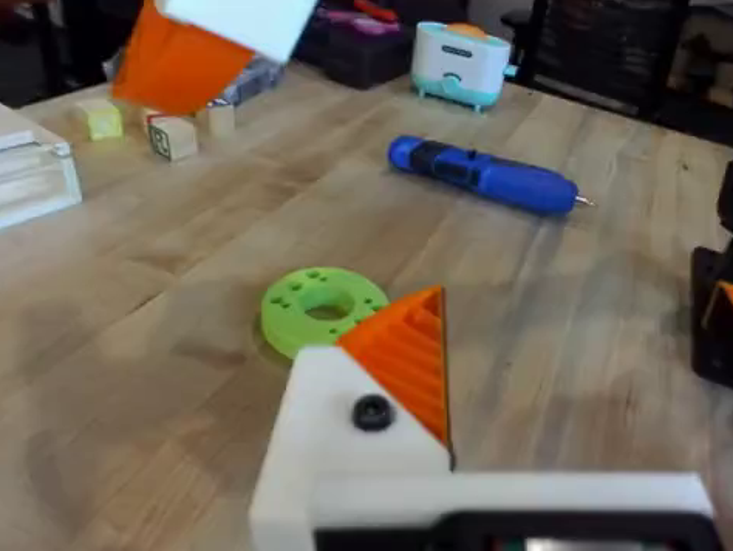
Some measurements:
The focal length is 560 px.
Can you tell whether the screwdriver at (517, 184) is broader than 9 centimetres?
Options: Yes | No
No
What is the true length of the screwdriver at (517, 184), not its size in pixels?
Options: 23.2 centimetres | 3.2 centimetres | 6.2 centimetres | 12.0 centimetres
23.2 centimetres
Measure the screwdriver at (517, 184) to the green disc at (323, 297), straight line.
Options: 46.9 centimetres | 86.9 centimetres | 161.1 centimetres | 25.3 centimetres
25.3 centimetres
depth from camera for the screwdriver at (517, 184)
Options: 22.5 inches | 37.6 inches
22.5 inches
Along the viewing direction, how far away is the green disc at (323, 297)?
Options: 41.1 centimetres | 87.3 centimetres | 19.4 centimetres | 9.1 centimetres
41.1 centimetres
